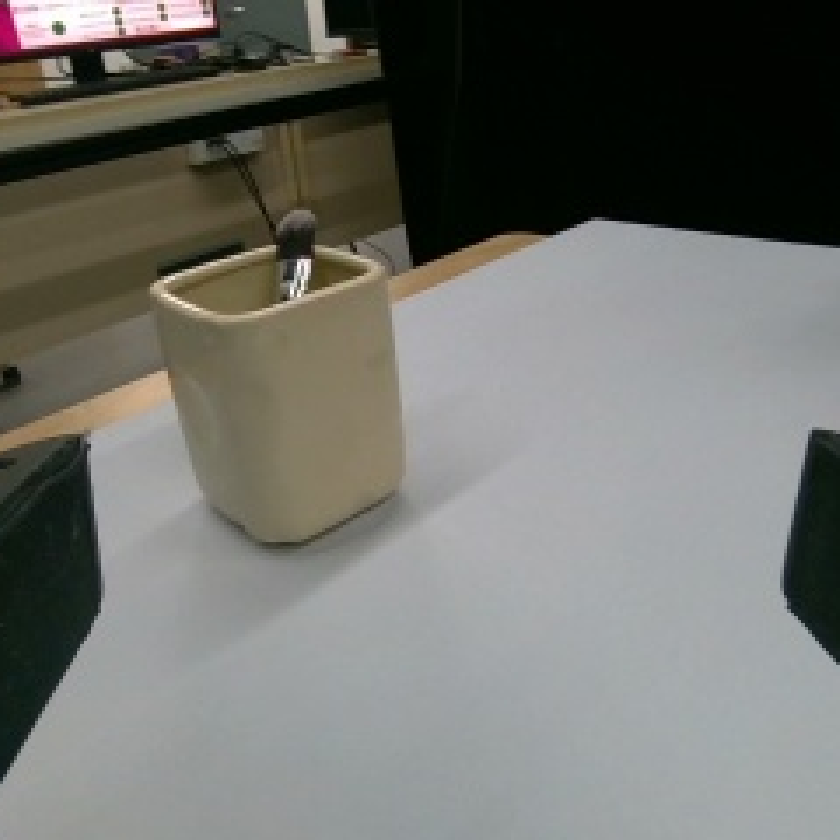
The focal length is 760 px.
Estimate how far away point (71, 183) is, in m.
1.426
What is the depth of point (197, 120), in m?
1.223
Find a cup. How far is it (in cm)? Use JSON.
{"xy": [285, 390], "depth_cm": 29.0}
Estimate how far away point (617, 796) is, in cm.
20.9
